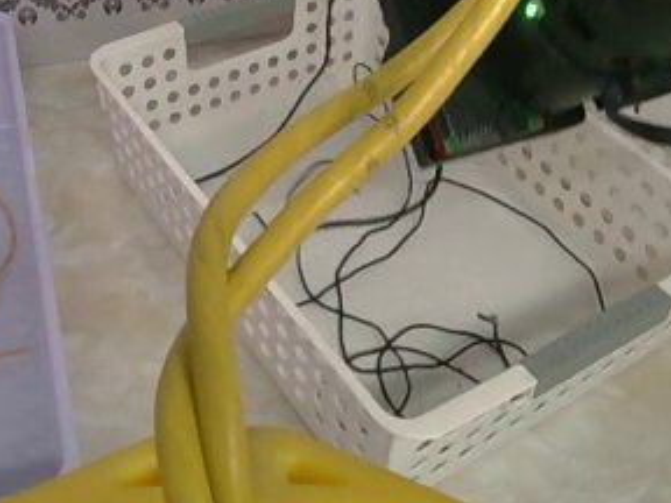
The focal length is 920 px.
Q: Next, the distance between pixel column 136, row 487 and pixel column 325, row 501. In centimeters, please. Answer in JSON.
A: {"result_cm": 1.6}
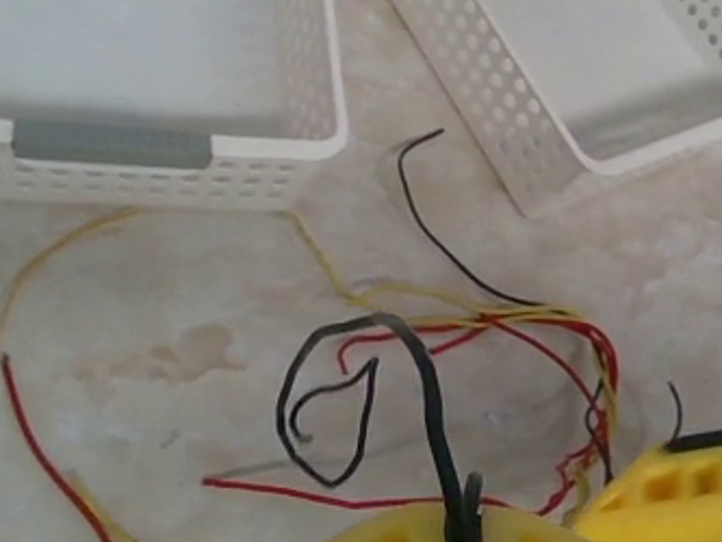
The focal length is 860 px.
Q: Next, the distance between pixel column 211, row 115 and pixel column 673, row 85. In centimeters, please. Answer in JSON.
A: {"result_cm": 34.7}
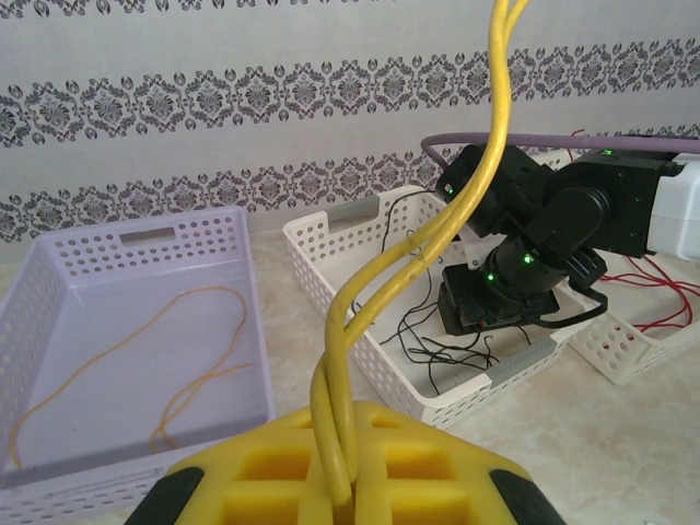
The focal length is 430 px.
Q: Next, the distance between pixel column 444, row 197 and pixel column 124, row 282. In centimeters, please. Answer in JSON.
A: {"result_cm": 43.8}
